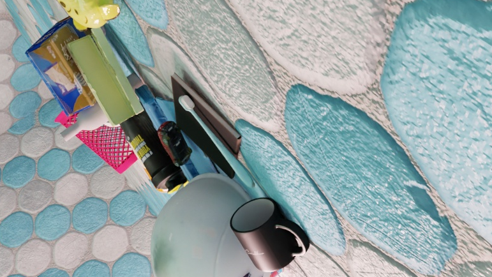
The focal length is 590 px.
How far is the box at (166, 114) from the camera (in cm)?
115.3
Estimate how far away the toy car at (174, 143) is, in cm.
108.2
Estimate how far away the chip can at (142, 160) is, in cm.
148.2
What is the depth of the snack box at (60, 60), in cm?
122.2
